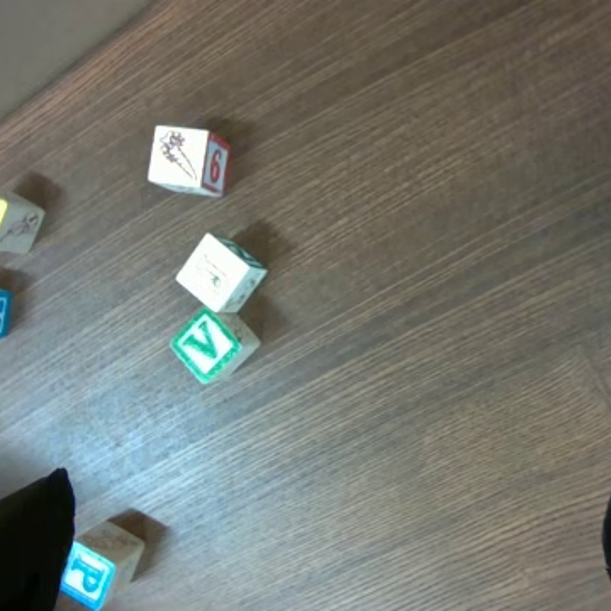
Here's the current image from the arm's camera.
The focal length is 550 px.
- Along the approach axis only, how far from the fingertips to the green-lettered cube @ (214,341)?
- 17 centimeters.
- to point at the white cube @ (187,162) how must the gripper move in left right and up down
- Left: 8 centimeters / up: 2 centimeters.
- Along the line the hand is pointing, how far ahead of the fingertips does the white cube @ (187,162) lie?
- 21 centimeters.
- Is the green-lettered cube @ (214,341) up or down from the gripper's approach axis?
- Down.
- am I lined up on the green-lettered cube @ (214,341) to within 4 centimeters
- No.
